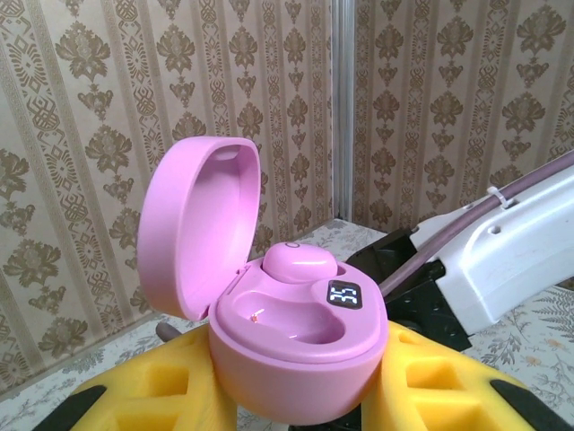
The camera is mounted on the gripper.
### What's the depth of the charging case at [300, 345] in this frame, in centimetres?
Around 6.3 centimetres

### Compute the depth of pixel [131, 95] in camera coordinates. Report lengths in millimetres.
Around 540 millimetres

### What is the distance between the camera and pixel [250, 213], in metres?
Around 0.113 metres

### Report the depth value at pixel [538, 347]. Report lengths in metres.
Around 0.506 metres

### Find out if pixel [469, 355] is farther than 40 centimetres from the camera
Yes

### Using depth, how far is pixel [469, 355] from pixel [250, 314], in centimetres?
Around 53.2 centimetres

